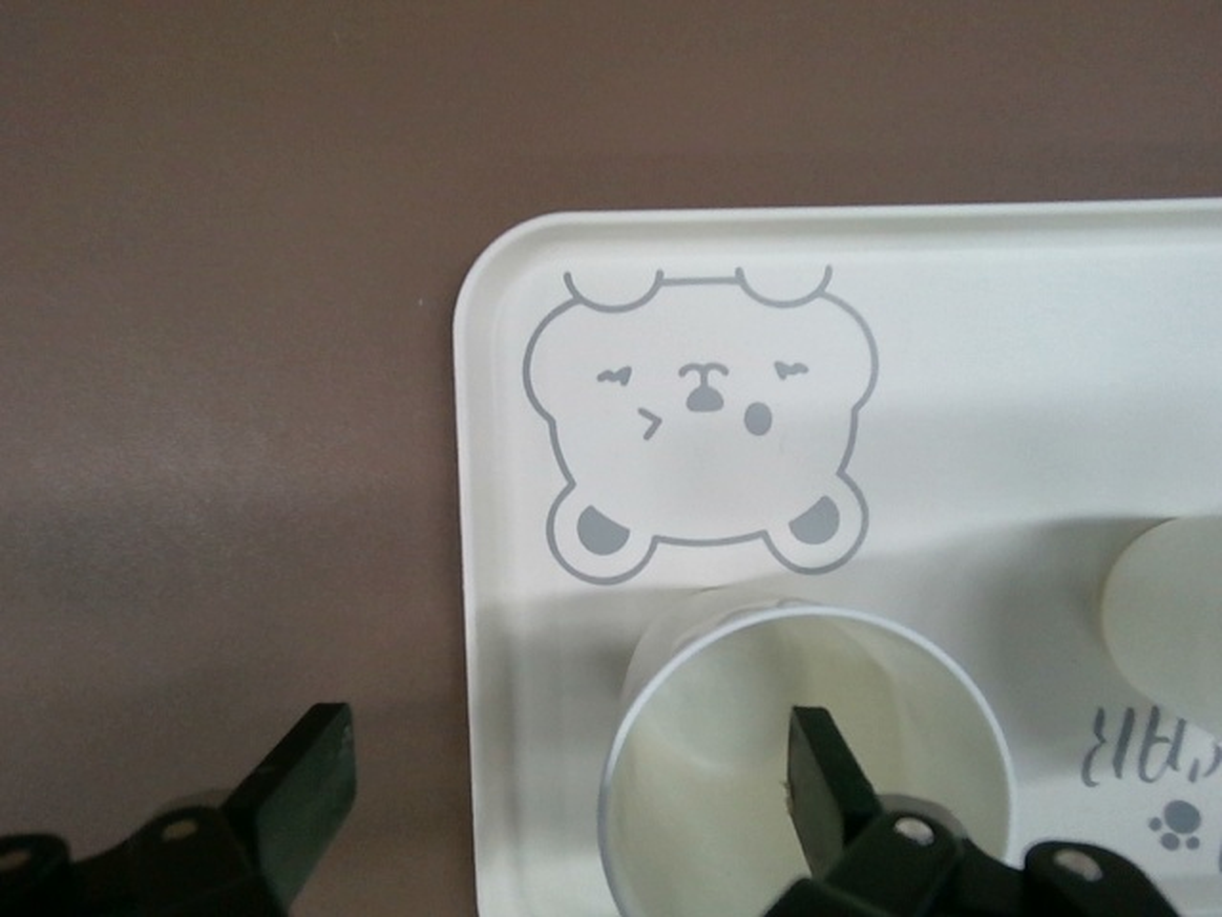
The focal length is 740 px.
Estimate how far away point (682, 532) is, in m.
0.216
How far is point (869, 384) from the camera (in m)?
0.219
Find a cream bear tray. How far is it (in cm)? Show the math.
Pixel: (913, 415)
Edges: (465, 560), (1114, 558)
Apparent size = √((1114 − 465)² + (560 − 558)²) = 649 px
Actual size ≈ 19.4 cm
Depth = focal length × actual size ÷ apparent size = 740 × 19.4 ÷ 649 = 22.1 cm
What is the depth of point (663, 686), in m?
0.213
